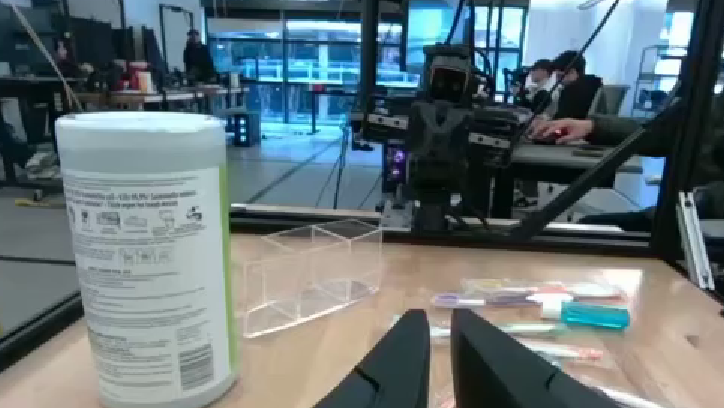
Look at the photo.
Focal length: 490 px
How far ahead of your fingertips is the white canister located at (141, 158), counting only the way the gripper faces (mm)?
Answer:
201 millimetres
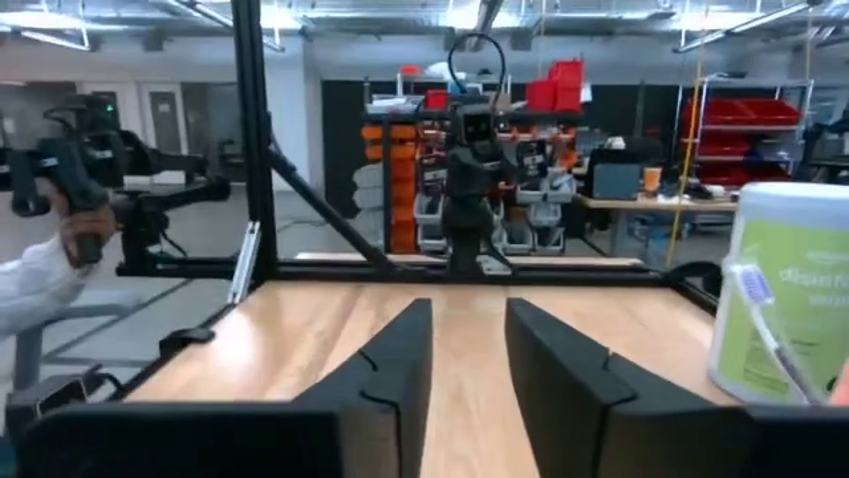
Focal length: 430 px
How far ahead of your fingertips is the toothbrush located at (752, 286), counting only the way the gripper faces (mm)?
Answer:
191 millimetres
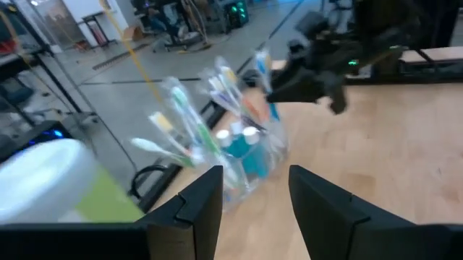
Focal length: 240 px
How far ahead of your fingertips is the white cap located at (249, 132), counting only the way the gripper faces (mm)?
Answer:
248 millimetres
